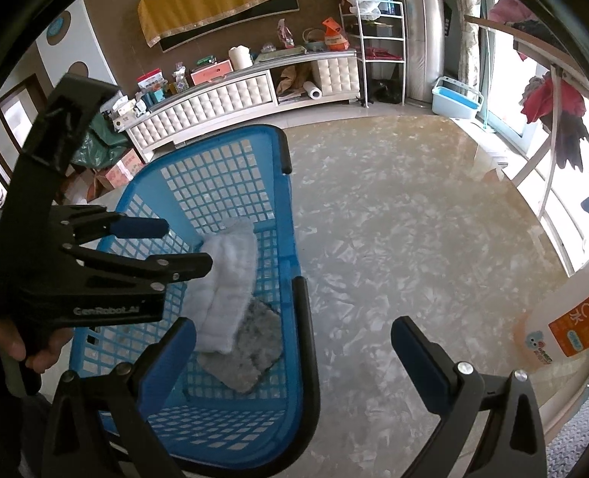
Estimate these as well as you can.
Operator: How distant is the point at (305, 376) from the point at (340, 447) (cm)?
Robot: That's roughly 14.4 cm.
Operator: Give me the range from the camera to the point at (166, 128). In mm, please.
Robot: Somewhere near 1334 mm.
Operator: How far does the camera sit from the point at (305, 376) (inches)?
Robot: 3.0 in, roughly.
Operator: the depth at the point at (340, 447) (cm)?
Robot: Its depth is about 13.5 cm.
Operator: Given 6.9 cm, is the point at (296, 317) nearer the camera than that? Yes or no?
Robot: No.
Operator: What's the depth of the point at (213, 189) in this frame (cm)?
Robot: 24.7 cm, roughly.
